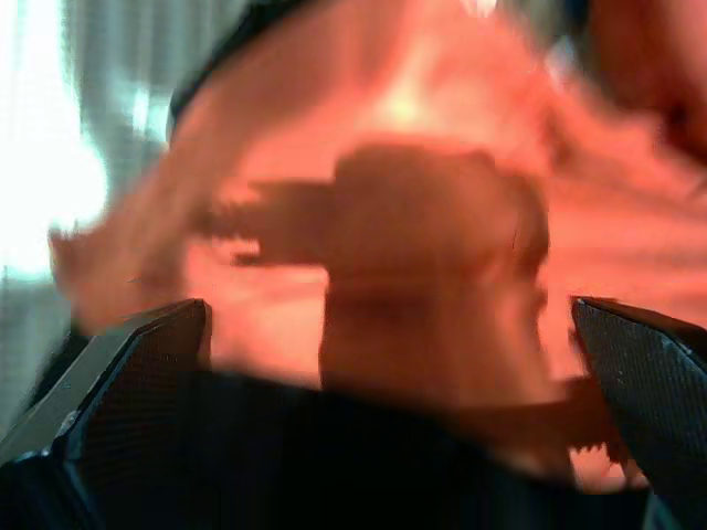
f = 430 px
The additional distance from the camera to pixel 31,392, beyond pixel 683,489, is 84 mm.
In the real scene, pixel 182,78 and pixel 31,392 are separated by 133 mm, point to point.
From the viewpoint of this photo, pixel 655,432 is 79 mm away.
Pixel 92,210 and pixel 655,432 sit about 187 mm from each other.
Pixel 182,78 is at a depth of 173 mm.
The camera sees pixel 134,414 at a depth of 72 mm.
The image puts pixel 39,361 at a depth of 160 mm.
The straight-line distance between pixel 683,489 and pixel 134,414 is 94 mm.
